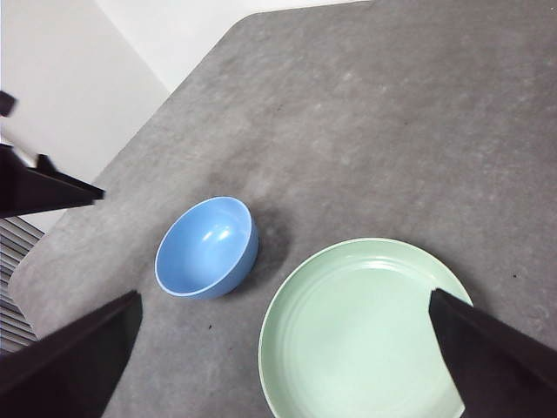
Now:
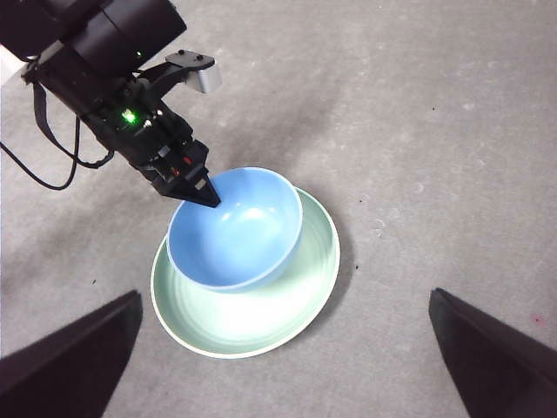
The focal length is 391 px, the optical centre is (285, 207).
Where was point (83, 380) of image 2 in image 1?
on the gripper
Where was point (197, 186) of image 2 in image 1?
moved
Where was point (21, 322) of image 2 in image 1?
[147, 357]
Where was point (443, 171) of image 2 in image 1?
out of view
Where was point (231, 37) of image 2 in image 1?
[362, 59]
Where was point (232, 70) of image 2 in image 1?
[361, 97]
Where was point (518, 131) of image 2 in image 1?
out of view
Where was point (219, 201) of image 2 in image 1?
moved
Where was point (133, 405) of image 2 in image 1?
out of view
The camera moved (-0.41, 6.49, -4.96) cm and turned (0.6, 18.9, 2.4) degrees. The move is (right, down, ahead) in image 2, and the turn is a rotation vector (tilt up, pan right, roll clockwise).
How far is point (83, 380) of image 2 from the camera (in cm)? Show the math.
Same point in image 1: it moves with the camera, so can't triangulate
Depth ≈ 9.4 cm
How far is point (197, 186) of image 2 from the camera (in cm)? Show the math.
Same point in image 1: it moved, so can't triangulate
Depth ≈ 37.3 cm
